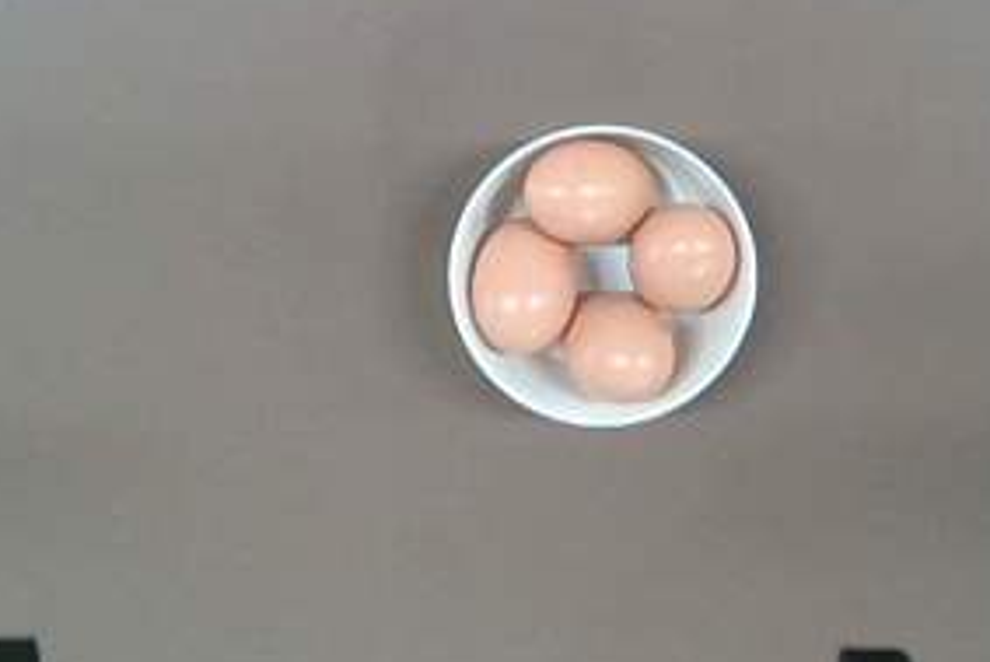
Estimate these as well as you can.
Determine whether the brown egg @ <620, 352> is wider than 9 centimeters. no
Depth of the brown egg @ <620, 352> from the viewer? 52 centimeters
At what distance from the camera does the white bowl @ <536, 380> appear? 54 centimeters
